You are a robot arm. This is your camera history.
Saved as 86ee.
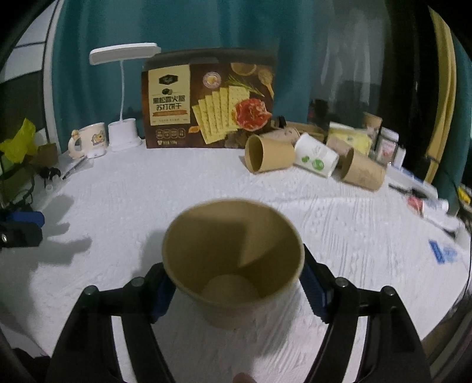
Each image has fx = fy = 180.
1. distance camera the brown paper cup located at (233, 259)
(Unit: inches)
5.5
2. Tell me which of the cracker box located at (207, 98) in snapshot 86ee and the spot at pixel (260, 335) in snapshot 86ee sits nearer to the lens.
spot at pixel (260, 335) in snapshot 86ee
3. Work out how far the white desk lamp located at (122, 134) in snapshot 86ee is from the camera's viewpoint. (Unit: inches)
17.0
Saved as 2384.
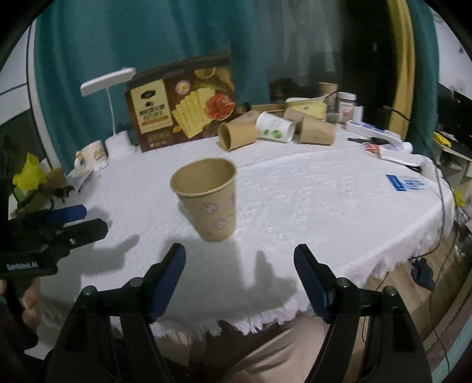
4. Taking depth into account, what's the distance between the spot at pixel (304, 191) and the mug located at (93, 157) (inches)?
25.9
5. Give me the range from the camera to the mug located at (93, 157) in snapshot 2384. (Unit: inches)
18.5
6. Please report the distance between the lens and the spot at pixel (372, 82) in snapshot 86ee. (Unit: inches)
30.2
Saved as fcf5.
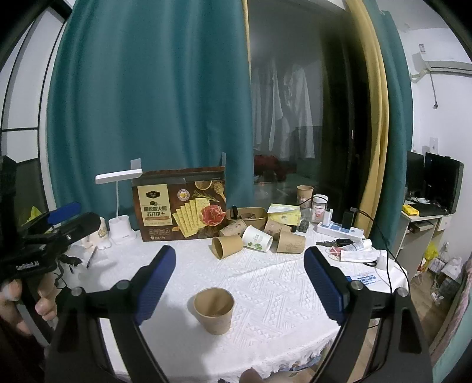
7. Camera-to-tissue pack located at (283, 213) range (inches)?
25.8
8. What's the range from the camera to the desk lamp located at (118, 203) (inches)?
22.9
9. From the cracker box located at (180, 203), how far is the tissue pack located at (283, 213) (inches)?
14.6
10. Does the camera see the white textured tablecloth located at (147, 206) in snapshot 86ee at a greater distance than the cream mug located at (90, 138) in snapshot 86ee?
no
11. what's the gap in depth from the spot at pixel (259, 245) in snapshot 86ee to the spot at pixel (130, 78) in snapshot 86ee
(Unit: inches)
11.1
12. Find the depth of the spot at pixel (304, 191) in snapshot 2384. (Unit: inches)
11.0
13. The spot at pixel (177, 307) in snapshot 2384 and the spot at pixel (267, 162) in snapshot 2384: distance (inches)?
11.9
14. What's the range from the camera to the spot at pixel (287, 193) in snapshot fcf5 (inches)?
50.9
